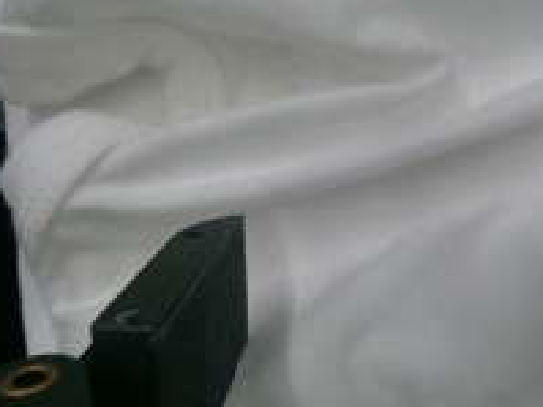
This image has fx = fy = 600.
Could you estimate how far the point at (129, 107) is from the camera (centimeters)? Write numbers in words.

Fourteen centimetres.

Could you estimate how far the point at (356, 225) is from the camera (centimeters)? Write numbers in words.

Ten centimetres.

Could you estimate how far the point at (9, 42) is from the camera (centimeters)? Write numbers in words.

Fourteen centimetres.

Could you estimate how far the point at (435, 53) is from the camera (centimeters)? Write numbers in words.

Twelve centimetres.

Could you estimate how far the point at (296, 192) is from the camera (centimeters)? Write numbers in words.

Eleven centimetres.

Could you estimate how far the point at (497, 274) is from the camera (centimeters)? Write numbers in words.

Nine centimetres.

